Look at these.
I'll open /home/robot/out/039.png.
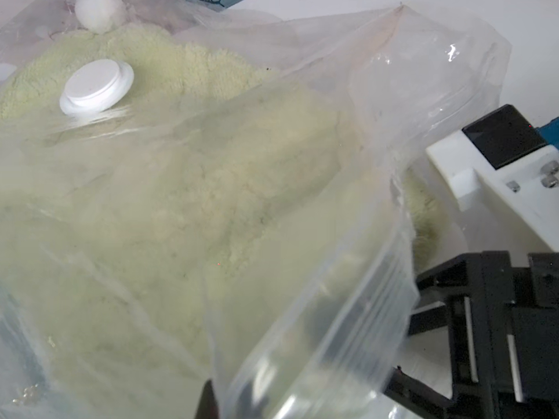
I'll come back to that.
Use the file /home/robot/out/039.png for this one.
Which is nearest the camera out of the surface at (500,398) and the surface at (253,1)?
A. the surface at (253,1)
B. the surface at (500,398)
B.
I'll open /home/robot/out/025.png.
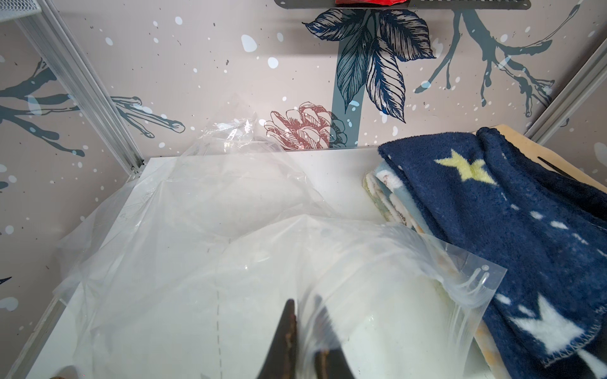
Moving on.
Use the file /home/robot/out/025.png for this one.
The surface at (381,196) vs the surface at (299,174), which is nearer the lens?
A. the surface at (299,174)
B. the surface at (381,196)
B.
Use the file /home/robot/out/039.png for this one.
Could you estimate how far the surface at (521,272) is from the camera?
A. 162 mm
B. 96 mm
A.
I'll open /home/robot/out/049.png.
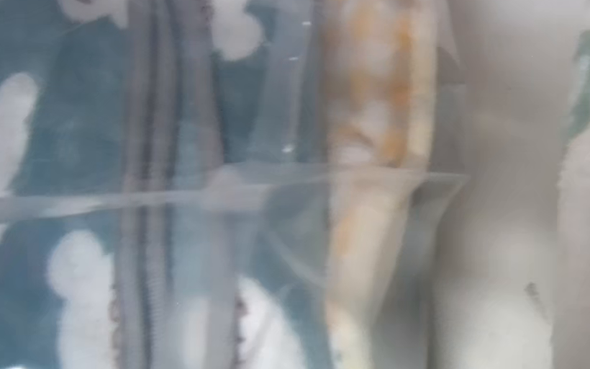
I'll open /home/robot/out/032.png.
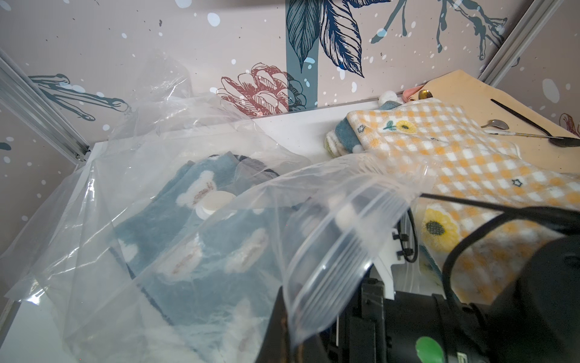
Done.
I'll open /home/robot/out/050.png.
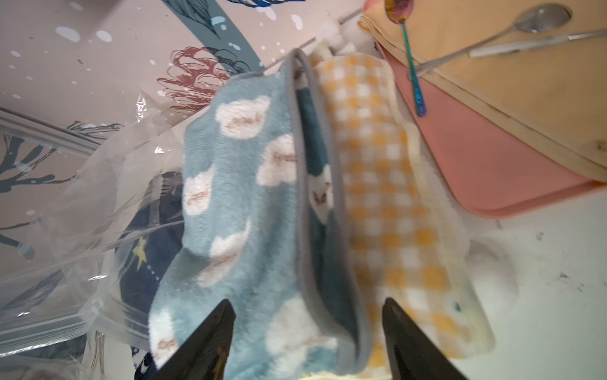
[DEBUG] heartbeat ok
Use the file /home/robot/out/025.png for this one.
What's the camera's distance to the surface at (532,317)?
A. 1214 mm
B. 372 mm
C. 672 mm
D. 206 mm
D.
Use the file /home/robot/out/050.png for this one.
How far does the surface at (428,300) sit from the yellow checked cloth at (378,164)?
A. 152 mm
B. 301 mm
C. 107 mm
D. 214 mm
C.
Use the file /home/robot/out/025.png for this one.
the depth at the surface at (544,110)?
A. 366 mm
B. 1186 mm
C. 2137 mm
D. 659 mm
D.
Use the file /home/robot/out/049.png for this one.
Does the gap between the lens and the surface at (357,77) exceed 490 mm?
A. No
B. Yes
A.
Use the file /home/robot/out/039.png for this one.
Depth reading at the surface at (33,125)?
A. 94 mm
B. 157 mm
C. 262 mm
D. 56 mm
C.
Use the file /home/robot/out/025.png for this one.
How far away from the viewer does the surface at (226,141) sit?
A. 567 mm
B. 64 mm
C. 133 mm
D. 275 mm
A.
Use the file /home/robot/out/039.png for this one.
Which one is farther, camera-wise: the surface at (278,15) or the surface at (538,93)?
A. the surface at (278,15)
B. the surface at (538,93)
A.
